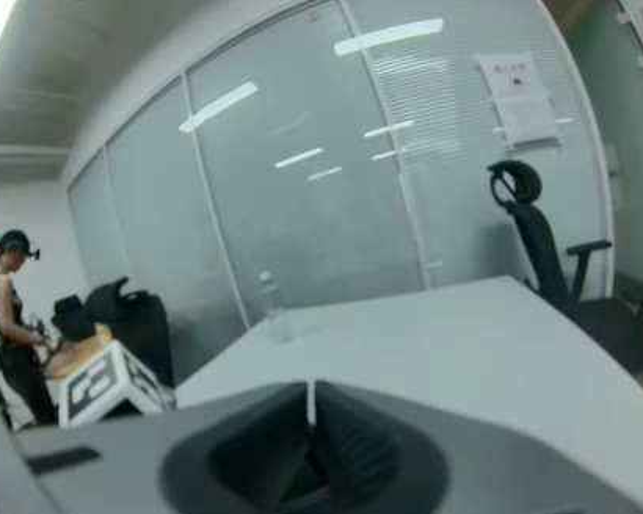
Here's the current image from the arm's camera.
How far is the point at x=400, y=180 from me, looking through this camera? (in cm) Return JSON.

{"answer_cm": 105.6}

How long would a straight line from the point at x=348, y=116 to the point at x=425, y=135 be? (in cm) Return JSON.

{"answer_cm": 37.3}

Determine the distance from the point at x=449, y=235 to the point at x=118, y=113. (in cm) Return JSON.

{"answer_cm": 262.1}

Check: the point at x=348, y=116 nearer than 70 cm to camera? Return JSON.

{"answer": false}

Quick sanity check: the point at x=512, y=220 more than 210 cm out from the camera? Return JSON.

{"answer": false}

